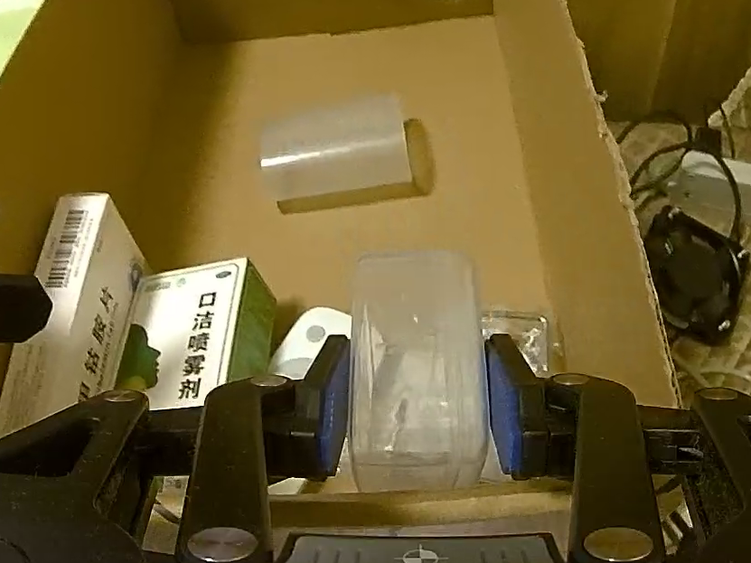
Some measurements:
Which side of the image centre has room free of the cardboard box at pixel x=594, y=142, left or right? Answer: Left.
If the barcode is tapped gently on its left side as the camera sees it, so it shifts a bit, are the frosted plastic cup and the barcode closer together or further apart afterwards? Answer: Closer together.
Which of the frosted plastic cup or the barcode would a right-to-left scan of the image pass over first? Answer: The frosted plastic cup.
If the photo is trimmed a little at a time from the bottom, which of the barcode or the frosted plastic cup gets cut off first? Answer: The barcode.
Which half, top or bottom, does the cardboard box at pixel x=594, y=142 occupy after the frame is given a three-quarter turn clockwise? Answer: Top.
